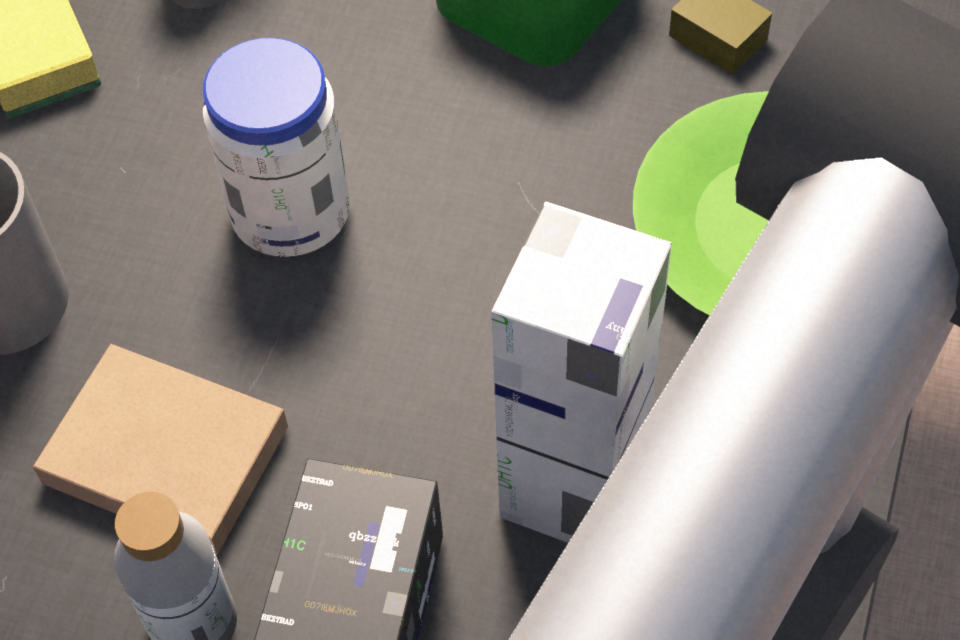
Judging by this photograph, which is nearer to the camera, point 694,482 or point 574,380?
point 694,482

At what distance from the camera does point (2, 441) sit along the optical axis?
3.142 feet

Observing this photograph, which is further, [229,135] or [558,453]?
[229,135]

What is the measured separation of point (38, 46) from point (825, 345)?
68.6cm

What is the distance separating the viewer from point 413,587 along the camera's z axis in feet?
2.753

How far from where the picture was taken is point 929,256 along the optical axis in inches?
21.79

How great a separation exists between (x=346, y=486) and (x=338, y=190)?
0.209 m

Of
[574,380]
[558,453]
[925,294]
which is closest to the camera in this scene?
[925,294]

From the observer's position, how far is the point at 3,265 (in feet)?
3.030

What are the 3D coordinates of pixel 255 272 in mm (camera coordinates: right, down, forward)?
(-134, -28, 1014)

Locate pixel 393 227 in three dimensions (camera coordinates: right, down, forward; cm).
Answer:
(-5.3, -5.6, 102.8)

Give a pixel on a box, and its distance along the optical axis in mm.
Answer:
(162, 441), 930 mm

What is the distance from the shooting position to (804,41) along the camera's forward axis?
57.5cm

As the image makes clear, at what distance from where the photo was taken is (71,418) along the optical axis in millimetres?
939

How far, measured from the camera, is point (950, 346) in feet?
5.542

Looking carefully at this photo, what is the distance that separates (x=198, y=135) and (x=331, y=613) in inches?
14.65

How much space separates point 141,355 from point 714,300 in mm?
329

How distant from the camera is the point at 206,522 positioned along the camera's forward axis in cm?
90.4
